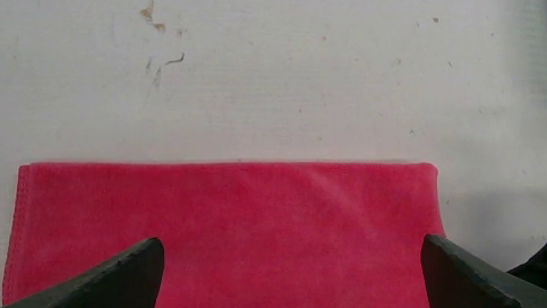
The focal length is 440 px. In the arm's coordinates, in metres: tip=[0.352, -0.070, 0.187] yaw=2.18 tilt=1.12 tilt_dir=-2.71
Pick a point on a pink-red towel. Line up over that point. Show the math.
Pink-red towel: at (293, 277)
Where the gripper would land: (217, 260)
Offset right in the image ≈ 0.055 m
Offset up in the image ≈ -0.012 m
Image right, in the arm's axes = (cos(yaw), sin(yaw)) = (cos(2.18), sin(2.18)) = (-0.572, 0.820)
Image up, in the arm's axes = (-sin(yaw), cos(yaw)) = (-0.820, -0.572)
Move = offset right × image right + offset up × image up = 0.055 × (-0.572, 0.820) + (-0.012) × (-0.820, -0.572) = (-0.022, 0.052) m
Target = tip + move = (0.352, -0.070) + (-0.022, 0.052) = (0.330, -0.018) m
Length of the move = √((-0.022)² + 0.052²) = 0.056 m
Lined up before the move (within 0.02 m)? 0.056 ≥ 0.02, so no
